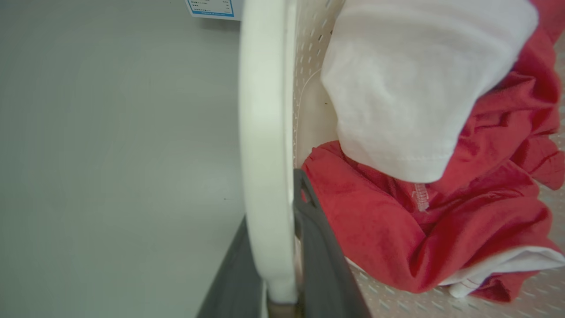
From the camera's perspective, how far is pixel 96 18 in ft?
0.768

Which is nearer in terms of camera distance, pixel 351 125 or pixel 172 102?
pixel 351 125

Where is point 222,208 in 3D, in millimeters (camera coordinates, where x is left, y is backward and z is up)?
(65, -232, -41)

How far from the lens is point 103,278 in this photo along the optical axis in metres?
0.213

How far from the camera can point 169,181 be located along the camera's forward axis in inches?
9.02

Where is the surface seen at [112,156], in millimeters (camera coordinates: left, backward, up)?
(181, -225, 14)

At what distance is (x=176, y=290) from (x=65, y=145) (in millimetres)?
194

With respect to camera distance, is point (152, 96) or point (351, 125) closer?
point (351, 125)

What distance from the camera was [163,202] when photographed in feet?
0.743

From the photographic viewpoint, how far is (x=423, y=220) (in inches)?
5.69

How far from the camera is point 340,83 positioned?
0.390 feet

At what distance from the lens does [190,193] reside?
0.230 m

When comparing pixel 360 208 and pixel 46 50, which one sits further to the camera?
pixel 46 50

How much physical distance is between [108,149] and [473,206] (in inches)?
12.71

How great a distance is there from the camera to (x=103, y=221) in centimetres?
21.8

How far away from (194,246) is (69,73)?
0.773 ft

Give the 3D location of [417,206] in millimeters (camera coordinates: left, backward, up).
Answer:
(-89, -142, -24)

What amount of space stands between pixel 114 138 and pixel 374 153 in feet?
0.839

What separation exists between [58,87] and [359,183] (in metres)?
0.325

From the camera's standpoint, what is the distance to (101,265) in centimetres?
21.4

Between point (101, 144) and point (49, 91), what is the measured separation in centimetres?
8.6
